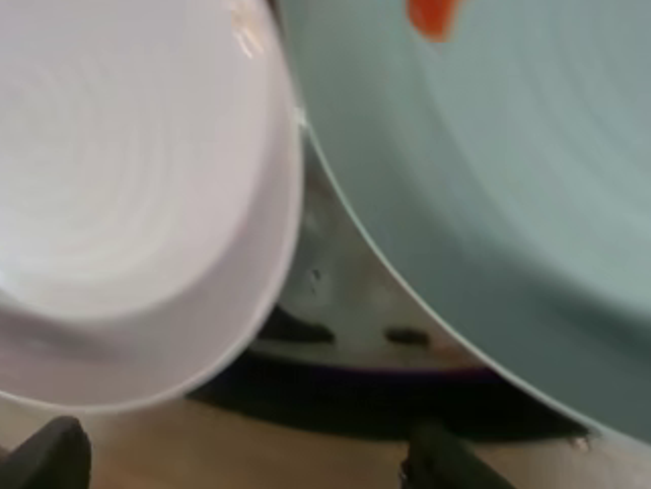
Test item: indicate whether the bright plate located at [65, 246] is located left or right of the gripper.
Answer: The bright plate located at [65, 246] is positioned to the gripper's left.
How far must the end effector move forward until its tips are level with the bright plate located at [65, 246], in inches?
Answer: Moving straight along its axis, the tool tip reaches the level of the bright plate located at [65, 246] after 5.0 in.
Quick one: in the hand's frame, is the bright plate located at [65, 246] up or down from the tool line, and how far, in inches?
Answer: For the arm to point straight at the bright plate located at [65, 246], its up/down shift in the gripper's frame is 1.3 in down.
